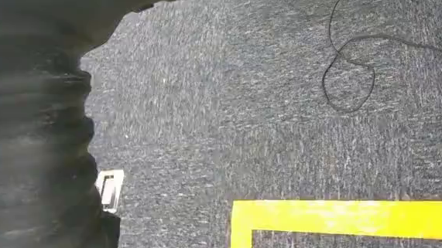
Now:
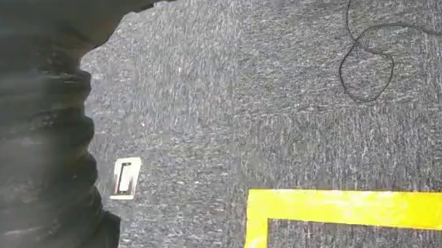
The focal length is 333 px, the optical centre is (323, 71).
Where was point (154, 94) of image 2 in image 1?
[138, 105]
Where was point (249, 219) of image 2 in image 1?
[233, 230]
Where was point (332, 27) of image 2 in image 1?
[315, 38]
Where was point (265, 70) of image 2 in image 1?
[250, 81]
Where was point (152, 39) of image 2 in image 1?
[137, 50]
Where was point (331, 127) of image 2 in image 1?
[314, 138]
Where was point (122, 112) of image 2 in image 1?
[105, 124]
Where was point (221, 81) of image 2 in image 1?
[206, 92]
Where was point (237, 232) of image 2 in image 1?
[221, 245]
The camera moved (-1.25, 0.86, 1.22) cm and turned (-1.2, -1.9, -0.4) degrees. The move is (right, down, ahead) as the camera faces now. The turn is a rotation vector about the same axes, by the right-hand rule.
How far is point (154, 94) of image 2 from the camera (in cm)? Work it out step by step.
Same point in image 1: (138, 105)
Lens distortion: small
Without the rotation = (138, 105) rotated by (1.2, 1.9, 0.4) degrees = (152, 96)
Disparity in x = 152 - 154 = -2 px, too small to triangulate
Estimated depth ≈ 104.3 cm
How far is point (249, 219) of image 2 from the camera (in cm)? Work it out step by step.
Same point in image 1: (233, 230)
Lens distortion: small
Without the rotation = (233, 230) rotated by (1.2, 1.9, 0.4) degrees = (244, 220)
Disparity in x = 244 - 249 = -5 px, too small to triangulate
Estimated depth ≈ 73.1 cm
